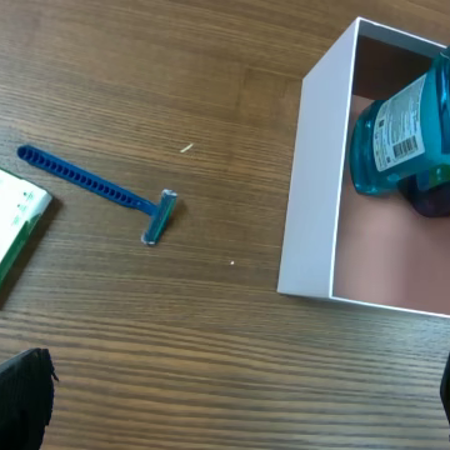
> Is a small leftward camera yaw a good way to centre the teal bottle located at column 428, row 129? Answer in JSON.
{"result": "no"}
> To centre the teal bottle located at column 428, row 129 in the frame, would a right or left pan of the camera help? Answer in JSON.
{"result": "right"}
